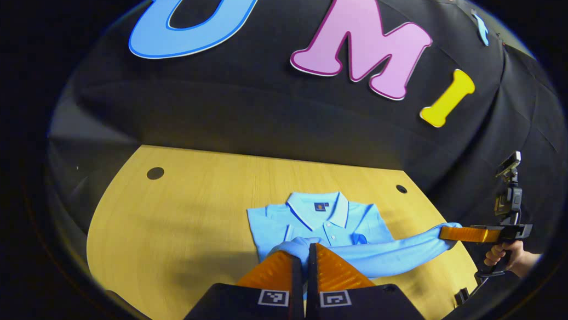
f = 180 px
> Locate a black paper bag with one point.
I don't see the black paper bag anywhere in the frame.
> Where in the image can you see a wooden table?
(187, 212)
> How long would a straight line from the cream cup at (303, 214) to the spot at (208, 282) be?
I can't answer that: there isn't a cream cup in the photo.
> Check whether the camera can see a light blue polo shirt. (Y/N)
Y.
